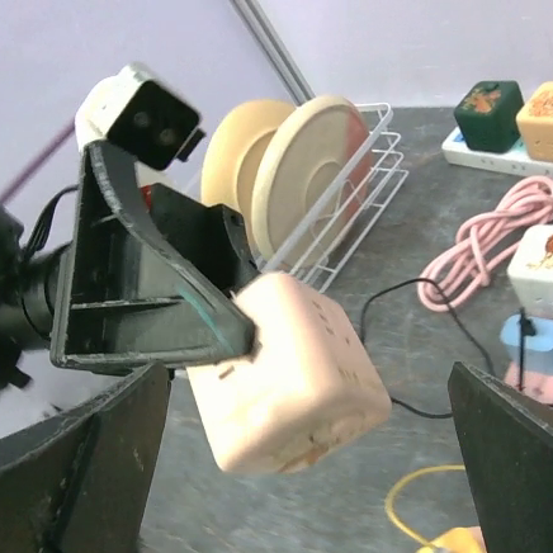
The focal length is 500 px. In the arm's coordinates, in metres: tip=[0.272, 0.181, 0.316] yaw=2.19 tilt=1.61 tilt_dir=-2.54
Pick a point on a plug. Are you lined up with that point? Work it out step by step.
Plug: at (287, 374)
Where the gripper would land if lowered vertically: (337, 403)
Error right in the picture ~ -0.014 m
Error up in the picture ~ 0.010 m
Picture right, in the arm's axes = (cos(yaw), sin(yaw)) = (cos(2.19), sin(2.19)) = (-0.580, 0.814)
Picture up, in the arm's axes = (-sin(yaw), cos(yaw)) = (-0.814, -0.580)
Move = error right * picture right + error up * picture up = -0.014 * (-0.580, 0.814) + 0.010 * (-0.814, -0.580) = (0.000, -0.017) m
Goal = tip + move = (0.272, 0.181) + (0.000, -0.017) = (0.272, 0.164) m
Distance to move = sqrt(0.000**2 + (-0.017)**2) = 0.017 m
Lined up (within 0.02 m)? 0.017 < 0.02, so yes
